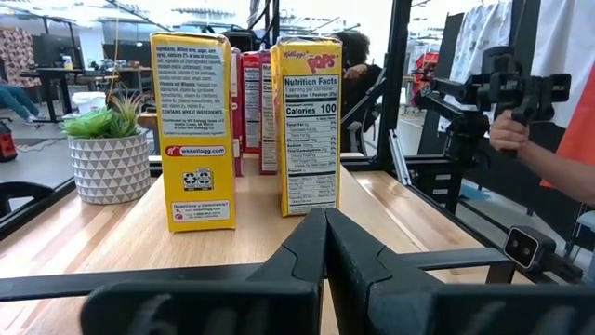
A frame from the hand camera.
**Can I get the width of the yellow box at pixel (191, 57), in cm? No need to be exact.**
approx. 4 cm

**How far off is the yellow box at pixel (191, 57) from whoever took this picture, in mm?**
approx. 167 mm

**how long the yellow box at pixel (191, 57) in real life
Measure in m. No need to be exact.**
approx. 0.12 m

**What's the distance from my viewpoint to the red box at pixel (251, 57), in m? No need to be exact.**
approx. 0.36 m

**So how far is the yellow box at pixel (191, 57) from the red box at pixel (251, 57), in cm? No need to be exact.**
approx. 21 cm

